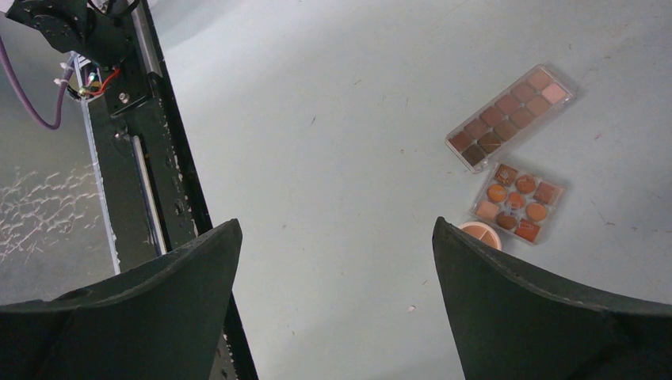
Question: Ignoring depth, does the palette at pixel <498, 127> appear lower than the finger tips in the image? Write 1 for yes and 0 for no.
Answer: 0.

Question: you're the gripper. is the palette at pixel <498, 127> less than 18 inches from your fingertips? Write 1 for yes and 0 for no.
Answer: 1

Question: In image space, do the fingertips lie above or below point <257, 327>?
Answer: Above.

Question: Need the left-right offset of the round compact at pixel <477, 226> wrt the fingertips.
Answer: Right by 14.0 centimeters.

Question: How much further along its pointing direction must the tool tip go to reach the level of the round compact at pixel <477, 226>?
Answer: 10.4 centimeters.

